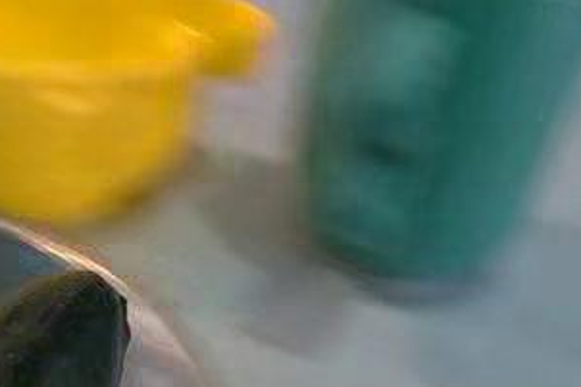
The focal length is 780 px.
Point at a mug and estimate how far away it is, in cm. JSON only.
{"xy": [443, 93], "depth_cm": 18.7}
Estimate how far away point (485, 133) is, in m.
0.19
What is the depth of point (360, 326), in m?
0.22
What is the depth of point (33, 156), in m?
0.20
